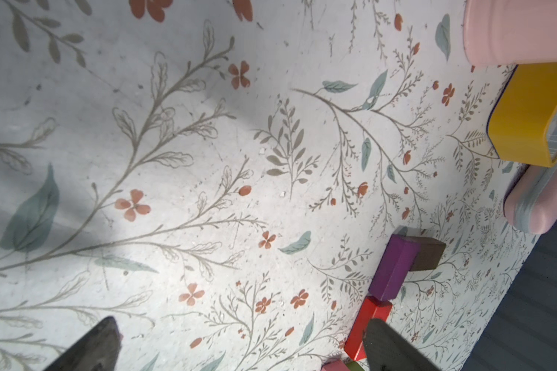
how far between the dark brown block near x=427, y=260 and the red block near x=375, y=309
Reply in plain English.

The segment joining the dark brown block near x=427, y=260 and the red block near x=375, y=309 has a length of 3.0 inches.

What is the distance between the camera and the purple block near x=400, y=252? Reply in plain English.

The image puts the purple block near x=400, y=252 at a depth of 8.8 inches.

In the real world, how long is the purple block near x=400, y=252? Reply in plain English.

The estimated length of the purple block near x=400, y=252 is 2.3 inches.

